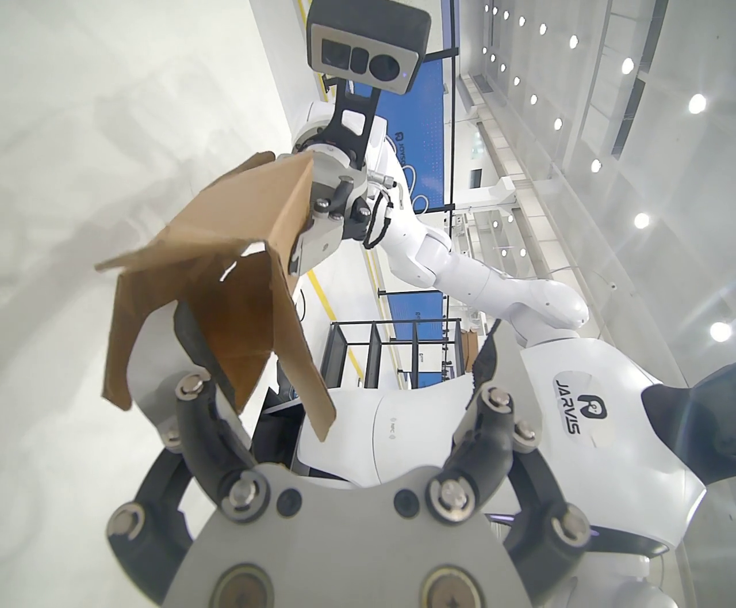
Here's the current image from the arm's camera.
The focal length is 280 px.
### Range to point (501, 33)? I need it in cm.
Point (501, 33) sits about 494.4 centimeters away.

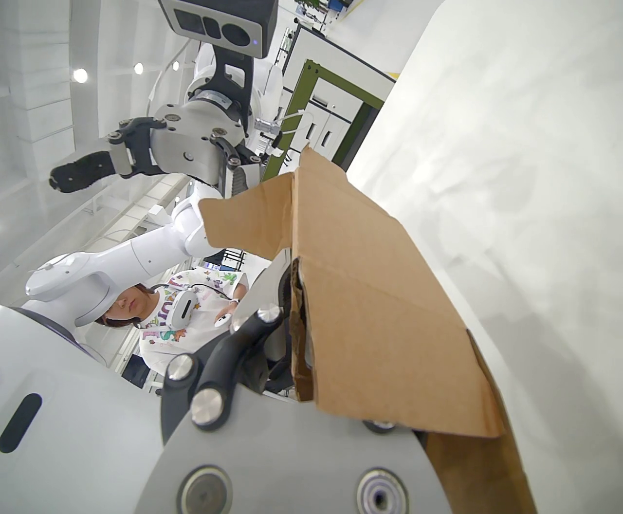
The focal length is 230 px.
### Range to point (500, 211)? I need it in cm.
Point (500, 211) sits about 19.0 centimeters away.

